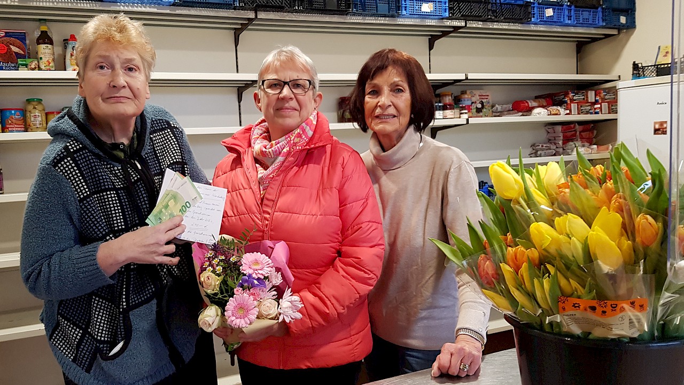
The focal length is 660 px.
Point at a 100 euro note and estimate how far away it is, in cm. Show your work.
Position in the image: (175, 200)
Edge pixels: (148, 224), (193, 183)
Size in the image = sqrt((193 - 148)^2 + (224 - 183)^2) = 61 px
Physical size ≈ 14.7 cm
Distance = focal length * physical size / size in the image = 660 * 14.7 / 61 = 159.0 cm
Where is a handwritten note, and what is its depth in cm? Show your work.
Position in the image: (203, 214)
Edge pixels: (201, 183), (204, 243)
Size in the image = sqrt((204 - 201)^2 + (243 - 183)^2) = 60 px
Physical size ≈ 14.3 cm
Distance = focal length * physical size / size in the image = 660 * 14.3 / 60 = 157.3 cm
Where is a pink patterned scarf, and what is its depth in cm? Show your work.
Position in the image: (276, 148)
Edge pixels: (256, 174), (314, 110)
Size in the image = sqrt((314 - 256)^2 + (174 - 110)^2) = 86 px
Physical size ≈ 22.7 cm
Distance = focal length * physical size / size in the image = 660 * 22.7 / 86 = 174.2 cm
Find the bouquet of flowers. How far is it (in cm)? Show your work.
Position in the image: (244, 284)
Edge pixels: (192, 254), (300, 317)
Size in the image = sqrt((300 - 192)^2 + (317 - 254)^2) = 125 px
Physical size ≈ 28.6 cm
Distance = focal length * physical size / size in the image = 660 * 28.6 / 125 = 151.0 cm
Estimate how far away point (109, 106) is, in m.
1.563
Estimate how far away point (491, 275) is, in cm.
99.9
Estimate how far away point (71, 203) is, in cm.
150.7
